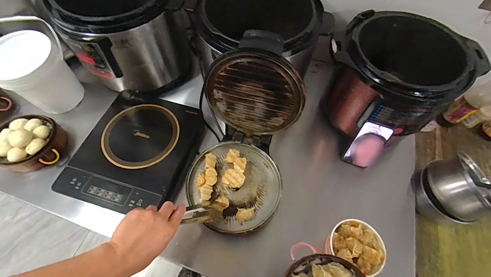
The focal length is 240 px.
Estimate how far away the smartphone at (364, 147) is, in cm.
66.8
